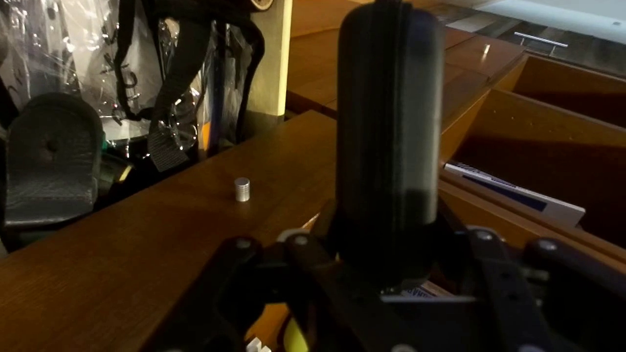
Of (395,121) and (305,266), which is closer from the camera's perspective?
(305,266)

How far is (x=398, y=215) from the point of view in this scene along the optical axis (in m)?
0.139

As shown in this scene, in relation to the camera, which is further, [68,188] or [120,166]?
[120,166]

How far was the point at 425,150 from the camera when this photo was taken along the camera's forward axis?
0.137 m

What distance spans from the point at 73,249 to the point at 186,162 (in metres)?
0.124

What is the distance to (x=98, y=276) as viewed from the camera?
0.219 meters

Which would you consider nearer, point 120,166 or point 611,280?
point 611,280

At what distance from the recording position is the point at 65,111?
248 mm

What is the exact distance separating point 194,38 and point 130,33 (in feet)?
0.171

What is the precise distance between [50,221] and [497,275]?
0.283 metres

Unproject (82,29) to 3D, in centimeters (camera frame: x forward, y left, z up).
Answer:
(26.7, 17.3, 11.0)

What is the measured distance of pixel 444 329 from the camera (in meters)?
0.086

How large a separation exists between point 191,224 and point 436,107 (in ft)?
0.644

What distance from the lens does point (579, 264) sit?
109 mm

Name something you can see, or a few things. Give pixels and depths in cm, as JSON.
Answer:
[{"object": "pouch", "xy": [388, 121], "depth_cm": 13.2}]

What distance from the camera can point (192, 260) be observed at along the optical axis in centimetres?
23.7

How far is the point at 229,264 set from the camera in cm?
10.8

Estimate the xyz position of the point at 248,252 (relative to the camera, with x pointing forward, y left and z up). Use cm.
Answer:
(11.4, 2.1, -2.4)
